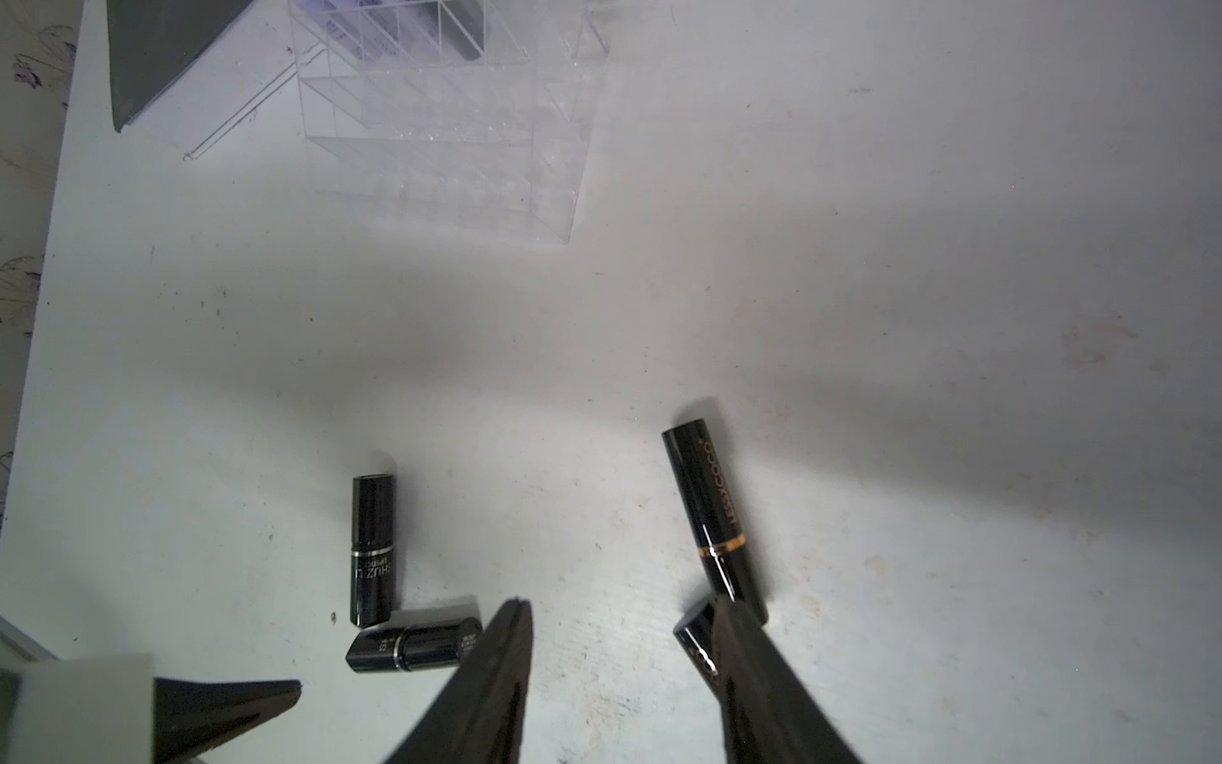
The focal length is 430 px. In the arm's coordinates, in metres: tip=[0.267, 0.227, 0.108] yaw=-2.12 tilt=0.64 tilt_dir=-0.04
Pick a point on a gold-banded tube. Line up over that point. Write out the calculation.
Gold-banded tube: pixel (714, 516)
Going straight down, the gripper lands at: (689, 529)
Error right in the picture ≈ 0.011 m
Error up in the picture ≈ 0.007 m
Picture right, in the arm's axes = (cos(yaw), sin(yaw)) = (cos(-2.12), sin(-2.12)) = (-0.522, -0.853)
Picture up, in the arm's axes = (-sin(yaw), cos(yaw)) = (0.853, -0.522)
Move = error right · picture right + error up · picture up = 0.011 · (-0.522, -0.853) + 0.007 · (0.853, -0.522) = (0.000, -0.013) m
Target = tip + move = (0.267, 0.227) + (0.000, -0.013) = (0.267, 0.214) m
Length of the move = √(0.000² + (-0.013)²) = 0.013 m
Lined up before moving (within 0.02 m)? 0.013 < 0.02, so yes
